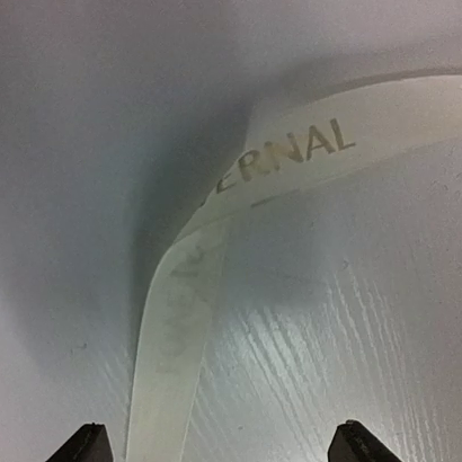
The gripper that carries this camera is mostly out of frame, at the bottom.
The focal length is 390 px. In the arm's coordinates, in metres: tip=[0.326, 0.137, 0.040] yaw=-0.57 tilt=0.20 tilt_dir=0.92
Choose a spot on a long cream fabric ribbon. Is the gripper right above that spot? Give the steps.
Long cream fabric ribbon: at (174, 362)
Where the gripper would land: (223, 359)
Error right in the picture ~ -0.017 m
Error up in the picture ~ -0.001 m
Picture right, in the arm's axes = (cos(yaw), sin(yaw)) = (cos(-0.57), sin(-0.57)) = (0.842, -0.540)
Picture up, in the arm's axes = (-sin(yaw), cos(yaw)) = (0.540, 0.842)
Move = error right * picture right + error up * picture up = -0.017 * (0.842, -0.540) + (-0.001) * (0.540, 0.842) = (-0.015, 0.008) m
Target = tip + move = (0.326, 0.137) + (-0.015, 0.008) = (0.311, 0.145) m
Length of the move = sqrt((-0.015)**2 + 0.008**2) = 0.017 m
Lined up (within 0.02 m)? 0.017 < 0.02, so yes
